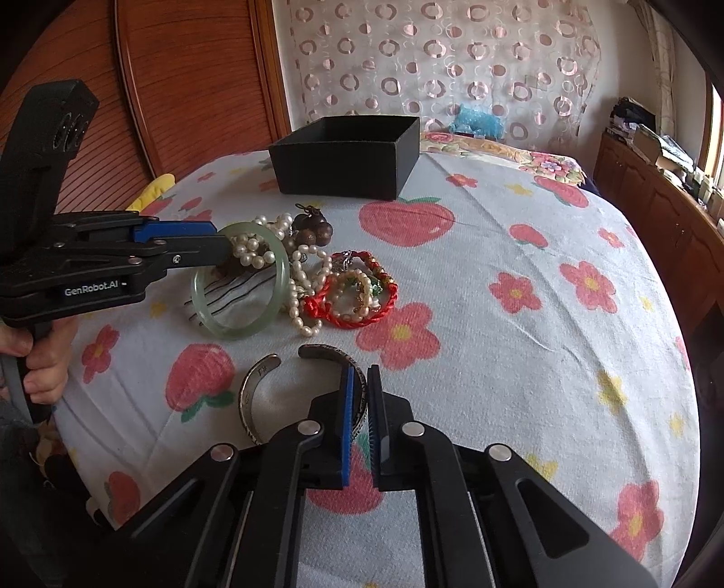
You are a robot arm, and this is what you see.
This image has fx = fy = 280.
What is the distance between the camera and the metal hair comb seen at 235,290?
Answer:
17.8 centimetres
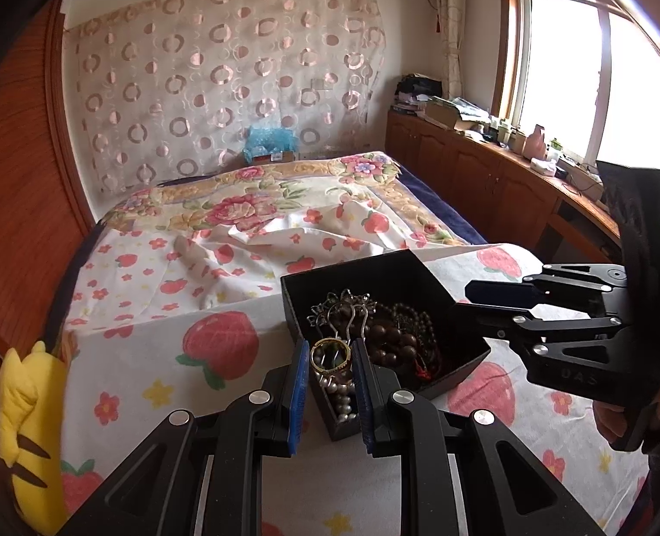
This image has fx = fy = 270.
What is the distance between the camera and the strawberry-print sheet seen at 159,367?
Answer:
19.7 centimetres
